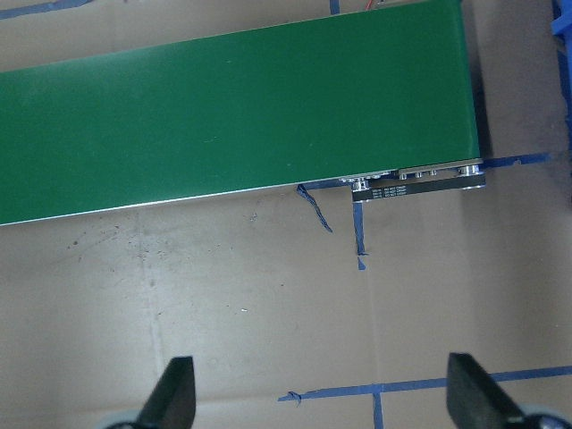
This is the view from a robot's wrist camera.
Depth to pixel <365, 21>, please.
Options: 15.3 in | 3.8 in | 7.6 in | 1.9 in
15.3 in
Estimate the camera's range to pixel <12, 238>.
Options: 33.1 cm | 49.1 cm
49.1 cm
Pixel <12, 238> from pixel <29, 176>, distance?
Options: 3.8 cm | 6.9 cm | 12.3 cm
12.3 cm
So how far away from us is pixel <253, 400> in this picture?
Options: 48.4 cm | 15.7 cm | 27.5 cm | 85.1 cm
48.4 cm
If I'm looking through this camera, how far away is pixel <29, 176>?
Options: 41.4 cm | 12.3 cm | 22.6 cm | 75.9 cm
41.4 cm
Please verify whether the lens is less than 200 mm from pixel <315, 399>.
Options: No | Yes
No
